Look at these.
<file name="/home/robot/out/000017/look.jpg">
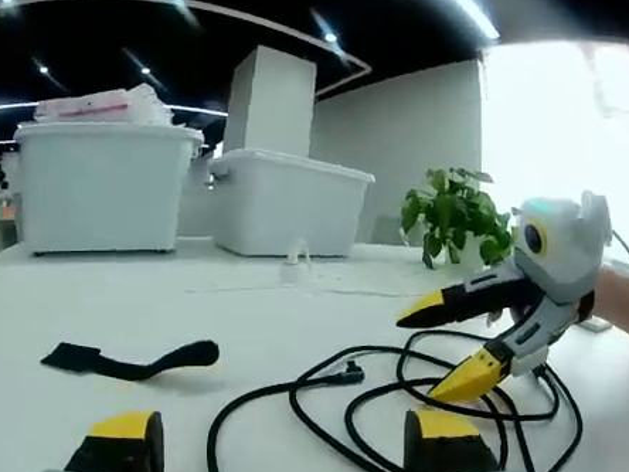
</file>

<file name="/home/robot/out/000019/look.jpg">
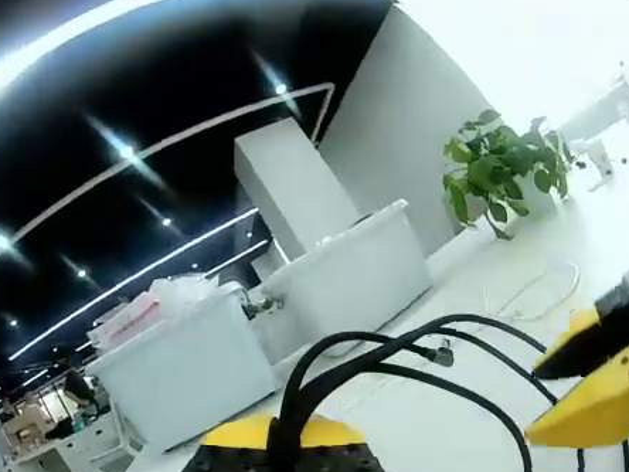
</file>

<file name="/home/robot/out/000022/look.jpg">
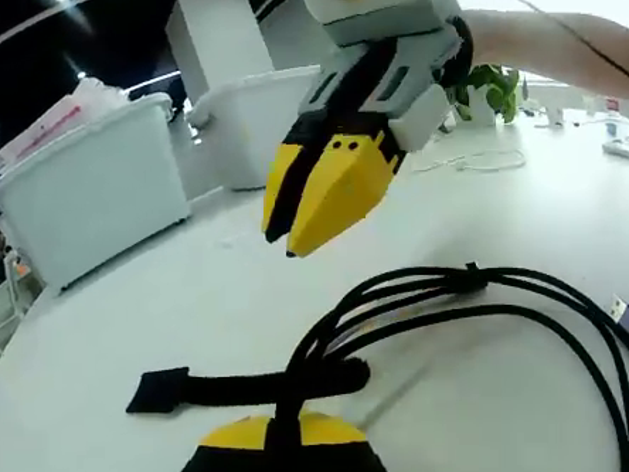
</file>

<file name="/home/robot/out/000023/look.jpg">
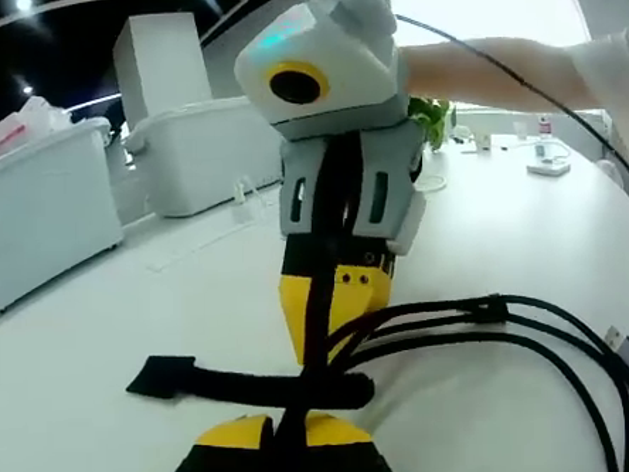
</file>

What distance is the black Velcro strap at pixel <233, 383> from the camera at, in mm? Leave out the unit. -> 143
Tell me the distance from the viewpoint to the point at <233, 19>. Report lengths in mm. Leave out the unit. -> 3046
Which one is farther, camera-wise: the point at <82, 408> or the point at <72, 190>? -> point at <72, 190>
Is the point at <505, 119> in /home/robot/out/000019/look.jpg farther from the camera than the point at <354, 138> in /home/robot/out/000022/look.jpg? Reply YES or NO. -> YES
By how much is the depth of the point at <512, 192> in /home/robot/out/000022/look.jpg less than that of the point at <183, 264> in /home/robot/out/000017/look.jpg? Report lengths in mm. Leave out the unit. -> 235
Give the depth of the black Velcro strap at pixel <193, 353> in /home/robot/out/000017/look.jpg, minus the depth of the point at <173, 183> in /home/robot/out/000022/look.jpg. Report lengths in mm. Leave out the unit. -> -388
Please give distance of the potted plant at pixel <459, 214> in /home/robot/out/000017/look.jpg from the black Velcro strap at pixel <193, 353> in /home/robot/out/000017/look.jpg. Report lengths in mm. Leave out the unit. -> 807
